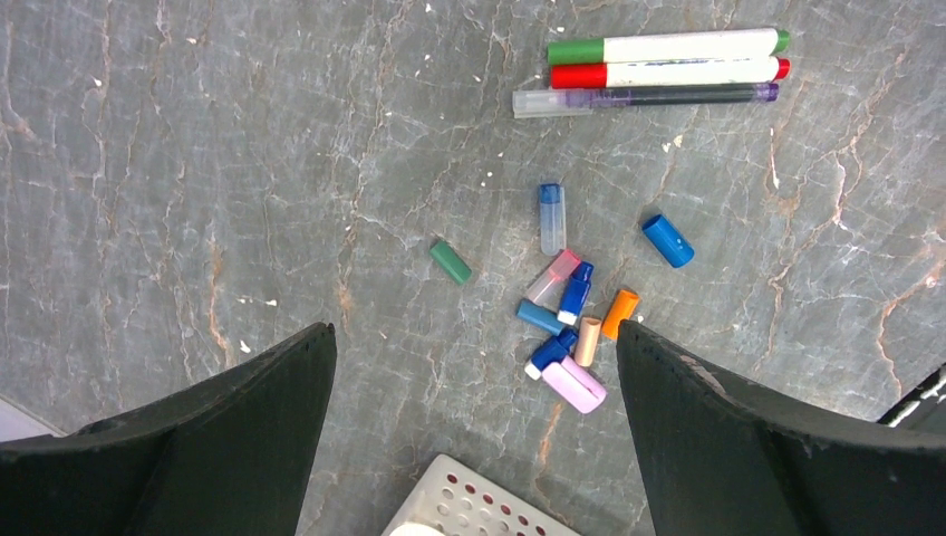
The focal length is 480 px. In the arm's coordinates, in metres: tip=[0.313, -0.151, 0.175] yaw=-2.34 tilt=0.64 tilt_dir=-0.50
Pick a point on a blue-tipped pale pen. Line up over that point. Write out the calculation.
Blue-tipped pale pen: at (550, 190)
Spot straight below the gripper: (527, 230)
Offset right in the picture ~ 0.014 m
Offset up in the picture ~ 0.026 m
Picture right, in the arm's axes = (cos(yaw), sin(yaw)) = (cos(-2.34), sin(-2.34)) = (-0.696, -0.718)
Picture up, in the arm's axes = (-sin(yaw), cos(yaw)) = (0.718, -0.696)
Move = offset right * picture right + offset up * picture up = 0.014 * (-0.696, -0.718) + 0.026 * (0.718, -0.696) = (0.009, -0.028) m
Goal = tip + move = (0.313, -0.151) + (0.009, -0.028) = (0.322, -0.179) m
Length of the move = sqrt(0.009**2 + (-0.028)**2) = 0.029 m
Lined up to begin with (within 0.02 m)? 0.029 >= 0.02, so no
